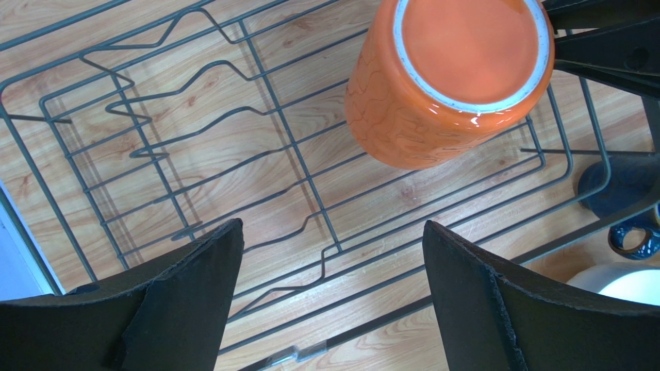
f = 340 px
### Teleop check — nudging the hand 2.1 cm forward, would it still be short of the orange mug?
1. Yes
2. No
1.

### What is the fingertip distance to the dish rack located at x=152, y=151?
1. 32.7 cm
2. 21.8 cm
2.

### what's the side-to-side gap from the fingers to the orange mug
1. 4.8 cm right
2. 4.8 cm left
1.

